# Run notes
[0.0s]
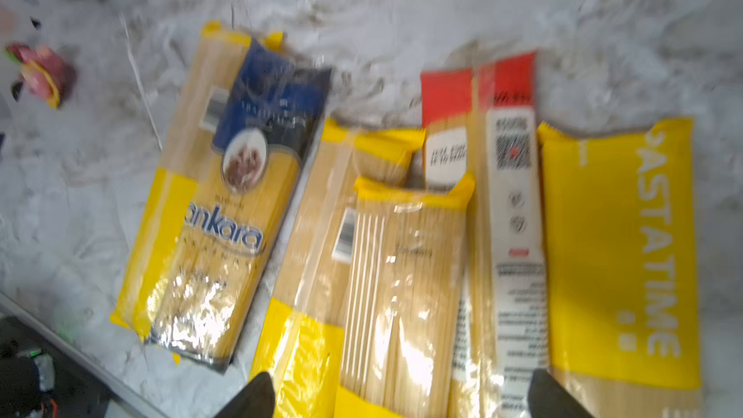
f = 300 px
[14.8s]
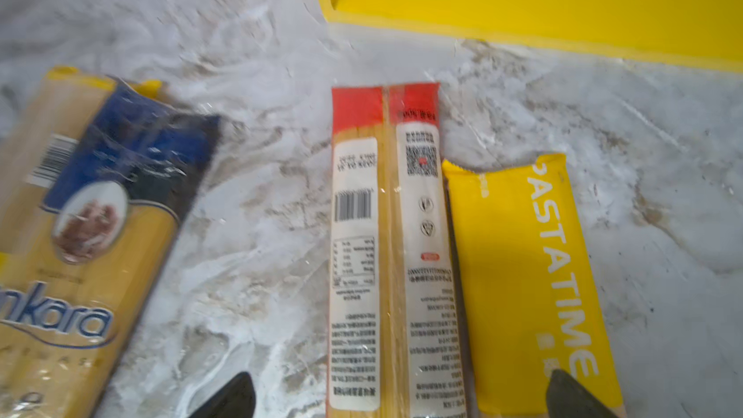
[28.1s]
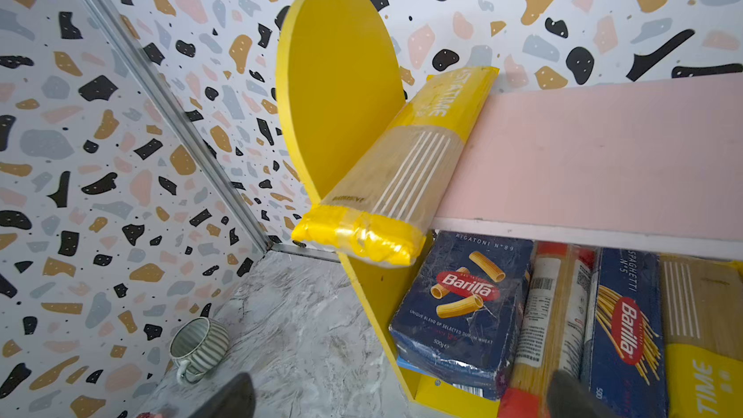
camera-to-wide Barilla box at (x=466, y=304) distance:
38.2 centimeters
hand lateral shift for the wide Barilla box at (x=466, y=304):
Right: 8.8 centimeters
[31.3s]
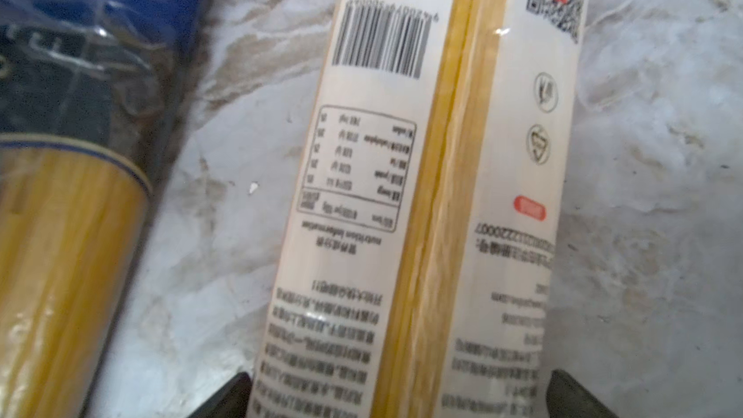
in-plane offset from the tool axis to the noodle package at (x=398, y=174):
Right: 0.0 centimeters, up: 6.0 centimeters
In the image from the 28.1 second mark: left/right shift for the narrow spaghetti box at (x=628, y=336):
Right: 25.6 centimeters
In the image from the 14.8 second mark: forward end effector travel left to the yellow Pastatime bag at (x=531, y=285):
8.2 centimeters
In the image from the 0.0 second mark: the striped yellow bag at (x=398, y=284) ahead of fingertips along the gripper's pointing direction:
9.9 centimeters
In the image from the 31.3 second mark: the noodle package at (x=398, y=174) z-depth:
8.2 centimeters
